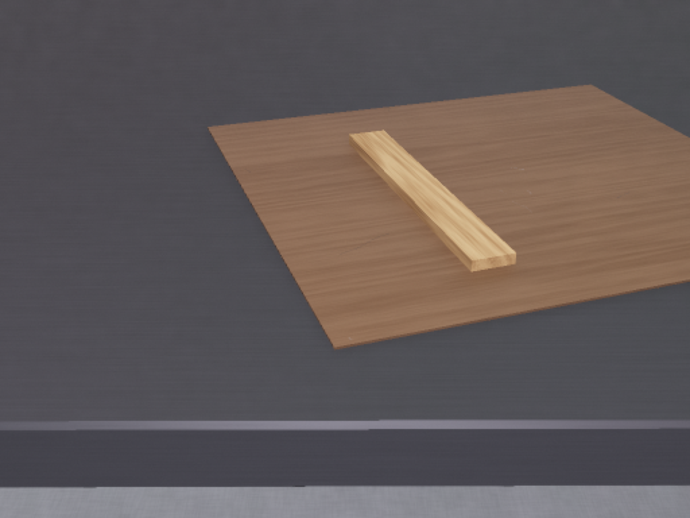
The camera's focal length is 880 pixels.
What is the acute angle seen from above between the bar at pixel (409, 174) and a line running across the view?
70°
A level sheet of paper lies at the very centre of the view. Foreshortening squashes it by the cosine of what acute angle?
61°
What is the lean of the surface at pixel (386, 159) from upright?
89°
